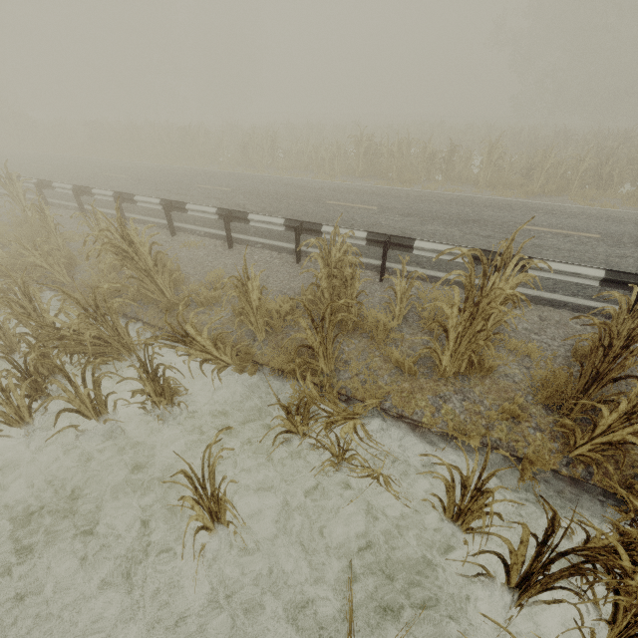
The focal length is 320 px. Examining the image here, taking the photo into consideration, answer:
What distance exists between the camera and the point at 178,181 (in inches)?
532

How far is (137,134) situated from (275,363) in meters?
24.0

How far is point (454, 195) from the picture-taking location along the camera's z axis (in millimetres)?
11789

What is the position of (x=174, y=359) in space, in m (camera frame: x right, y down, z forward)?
(-2.47, 0.69, 5.48)

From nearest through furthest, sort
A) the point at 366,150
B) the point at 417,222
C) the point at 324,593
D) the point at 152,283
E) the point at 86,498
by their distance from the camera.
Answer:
the point at 324,593 → the point at 86,498 → the point at 152,283 → the point at 417,222 → the point at 366,150

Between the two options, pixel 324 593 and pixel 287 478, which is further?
pixel 287 478

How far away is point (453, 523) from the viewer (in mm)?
3188

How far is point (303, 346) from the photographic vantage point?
390cm

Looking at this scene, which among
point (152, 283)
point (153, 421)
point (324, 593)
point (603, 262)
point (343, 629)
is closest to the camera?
point (343, 629)

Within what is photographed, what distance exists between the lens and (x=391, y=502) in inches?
150

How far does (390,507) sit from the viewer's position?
3.78 metres

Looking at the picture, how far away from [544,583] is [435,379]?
2.29 metres

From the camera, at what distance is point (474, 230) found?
27.7 feet

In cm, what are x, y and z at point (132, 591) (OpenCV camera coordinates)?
(-185, 269, 315)

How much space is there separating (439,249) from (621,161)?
14445mm

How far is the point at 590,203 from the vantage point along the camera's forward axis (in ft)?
37.2

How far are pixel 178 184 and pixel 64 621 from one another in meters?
13.5

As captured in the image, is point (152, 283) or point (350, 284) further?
point (152, 283)

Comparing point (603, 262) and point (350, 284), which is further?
point (603, 262)

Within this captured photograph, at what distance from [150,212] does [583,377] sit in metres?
11.5

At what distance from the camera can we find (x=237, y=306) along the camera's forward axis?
5.97 m

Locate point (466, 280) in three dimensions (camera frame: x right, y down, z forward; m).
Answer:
(1.71, -0.45, 3.71)
